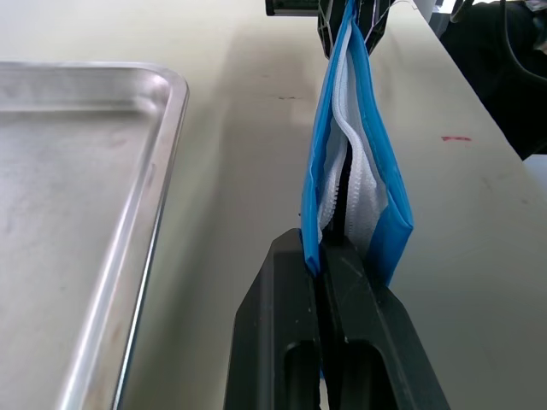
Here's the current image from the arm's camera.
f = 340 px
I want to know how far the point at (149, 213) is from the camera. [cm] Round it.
Around 15 cm
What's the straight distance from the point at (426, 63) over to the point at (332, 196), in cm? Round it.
Around 29 cm
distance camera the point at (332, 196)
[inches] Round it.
Around 3 in
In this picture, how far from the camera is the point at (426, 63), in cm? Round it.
Around 31 cm
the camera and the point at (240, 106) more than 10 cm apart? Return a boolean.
True
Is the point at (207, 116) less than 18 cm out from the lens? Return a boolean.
False
